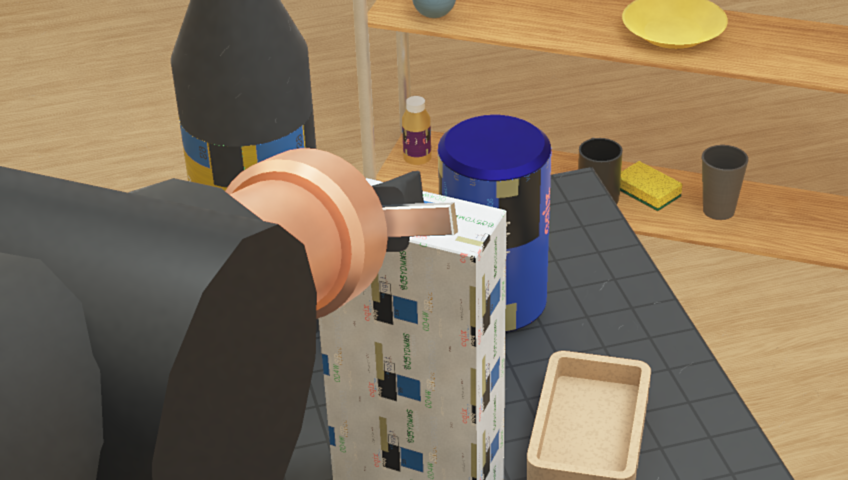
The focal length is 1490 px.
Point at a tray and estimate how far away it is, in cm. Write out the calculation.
Position in the image: (589, 419)
Opposite edges: (537, 413), (642, 428)
Span in pixels = √((642 − 537)² + (428 − 413)²) = 106 px
Actual span ≈ 5.8 cm
Depth = focal length × actual span / span in pixels = 1490 × 5.8 / 106 = 81.5 cm
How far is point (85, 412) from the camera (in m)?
0.38
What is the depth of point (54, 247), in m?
0.40
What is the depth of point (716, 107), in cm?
257.5
